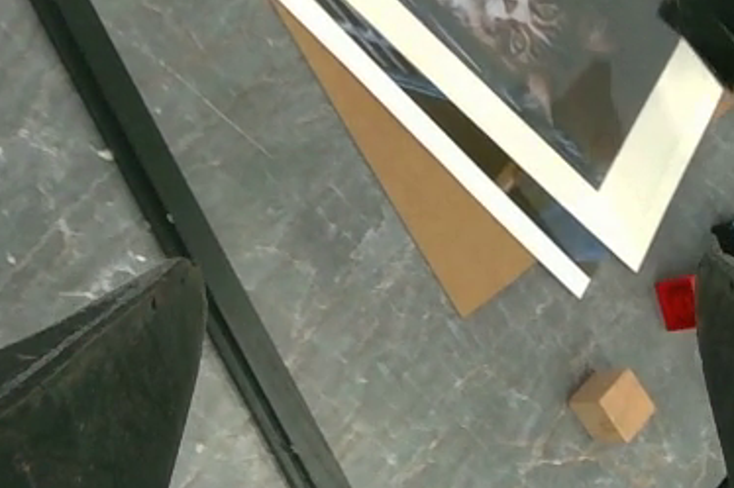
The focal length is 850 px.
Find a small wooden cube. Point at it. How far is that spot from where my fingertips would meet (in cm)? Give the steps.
Where the fingertips would meet: pixel (446, 273), depth: about 14.9 cm
Small wooden cube: pixel (613, 408), depth: about 46.5 cm
Forward = object depth - fingertip depth = 46.5 - 14.9 = 31.6 cm
Right of the fingertips: about 8.8 cm
Down from the fingertips: about 11.4 cm
Straight-line distance = sqrt(forward^2 + right^2 + down^2) = sqrt(31.6^2 + 8.8^2 + 11.4^2) = 34.7 cm
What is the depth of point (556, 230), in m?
0.510
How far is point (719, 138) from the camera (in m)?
0.609
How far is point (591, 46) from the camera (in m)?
0.565
